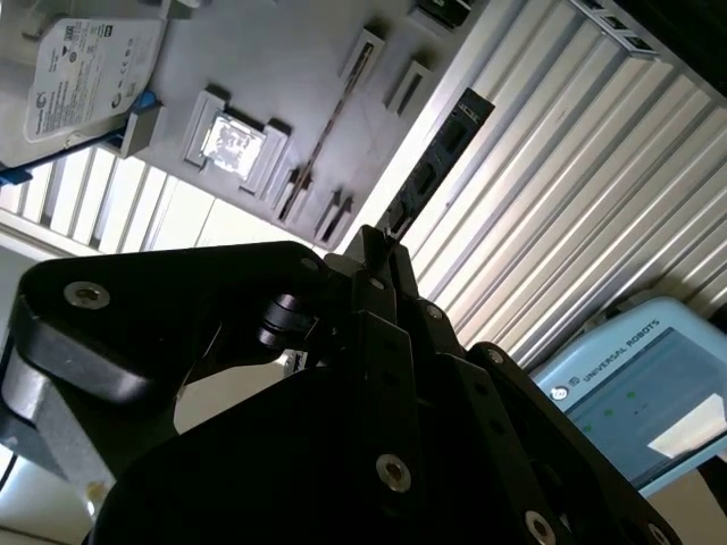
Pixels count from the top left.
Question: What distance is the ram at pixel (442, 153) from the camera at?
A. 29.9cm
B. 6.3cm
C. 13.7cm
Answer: C

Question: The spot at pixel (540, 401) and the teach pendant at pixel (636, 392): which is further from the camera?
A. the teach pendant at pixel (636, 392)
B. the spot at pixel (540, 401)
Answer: A

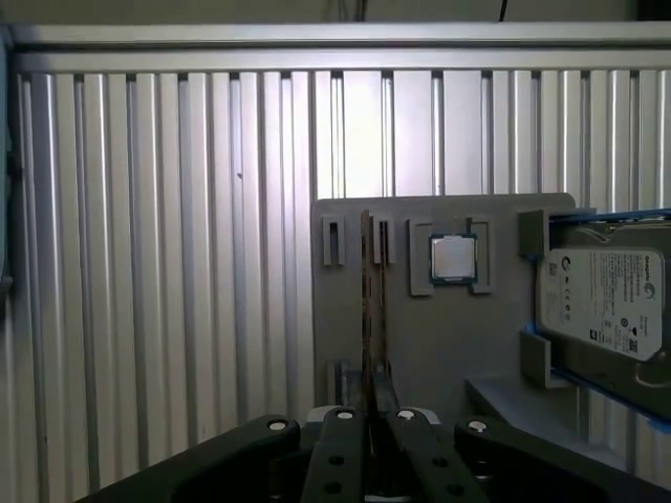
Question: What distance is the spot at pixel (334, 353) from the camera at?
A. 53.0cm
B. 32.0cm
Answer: B

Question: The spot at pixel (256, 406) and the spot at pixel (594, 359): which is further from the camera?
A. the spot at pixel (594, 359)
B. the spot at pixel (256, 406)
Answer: B

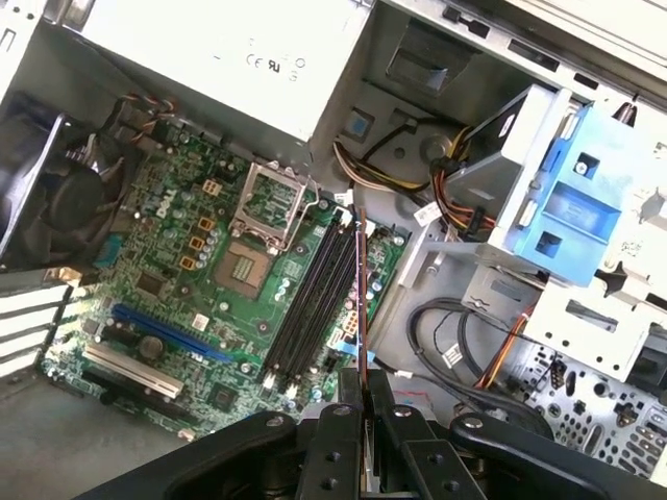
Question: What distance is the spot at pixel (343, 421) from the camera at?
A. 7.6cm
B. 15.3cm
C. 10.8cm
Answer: C

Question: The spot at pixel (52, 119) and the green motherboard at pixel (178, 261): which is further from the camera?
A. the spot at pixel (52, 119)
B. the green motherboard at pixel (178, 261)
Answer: B

